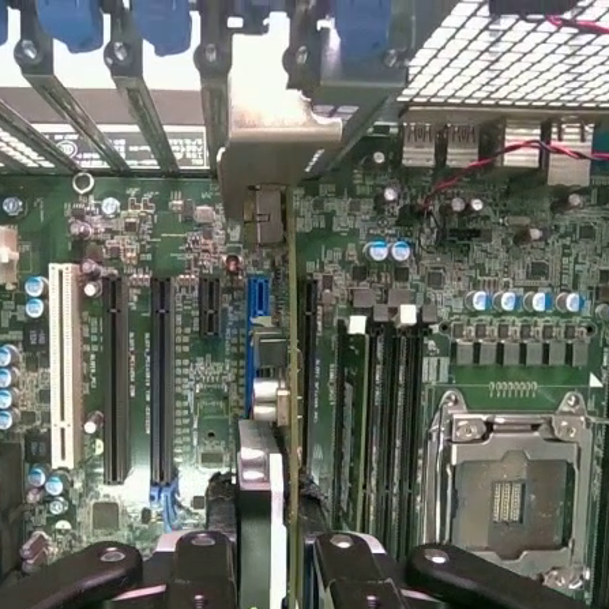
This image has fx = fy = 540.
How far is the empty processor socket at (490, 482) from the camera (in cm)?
25.3
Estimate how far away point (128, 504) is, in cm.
24.0
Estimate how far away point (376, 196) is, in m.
0.23
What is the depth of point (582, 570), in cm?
24.6
